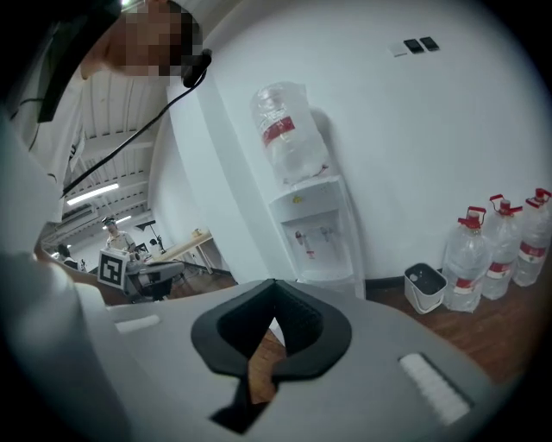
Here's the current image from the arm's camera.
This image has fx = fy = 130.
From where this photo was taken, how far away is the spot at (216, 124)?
0.75 m
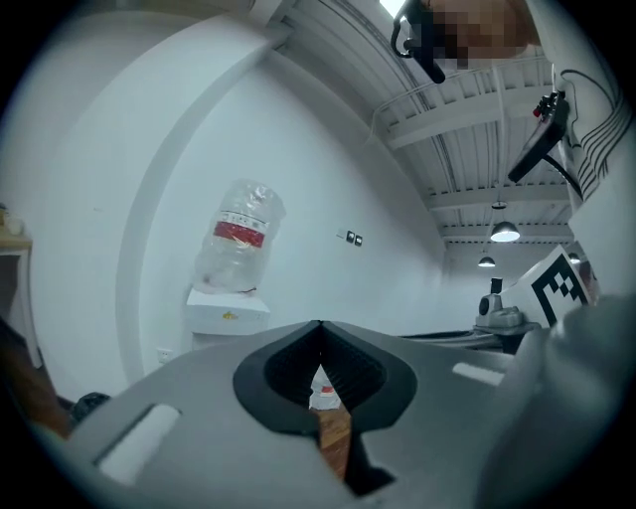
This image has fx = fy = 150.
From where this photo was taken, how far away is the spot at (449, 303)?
3.77 m
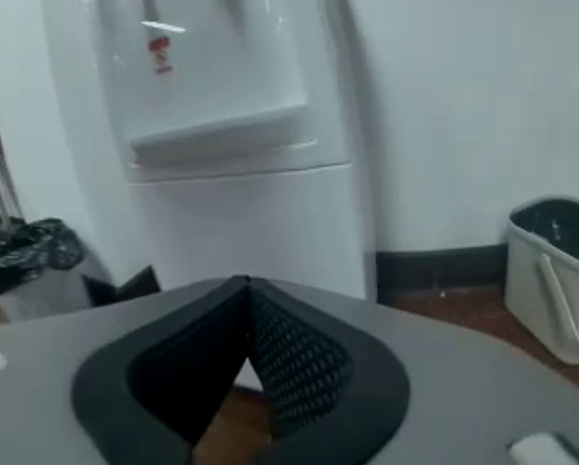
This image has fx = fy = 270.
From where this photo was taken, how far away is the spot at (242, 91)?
0.25 m
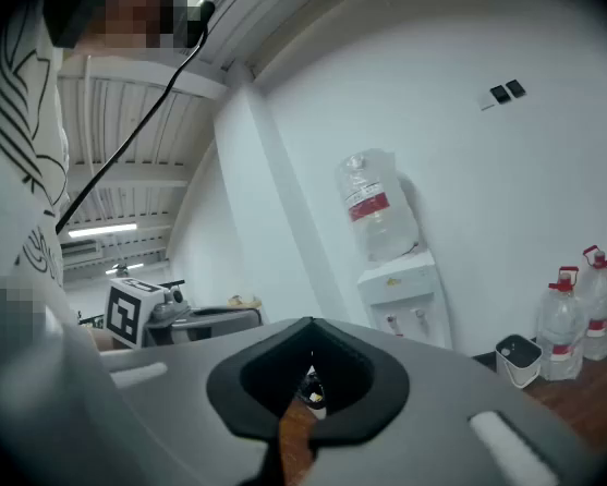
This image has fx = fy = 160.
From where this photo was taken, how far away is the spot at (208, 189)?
1.99 m
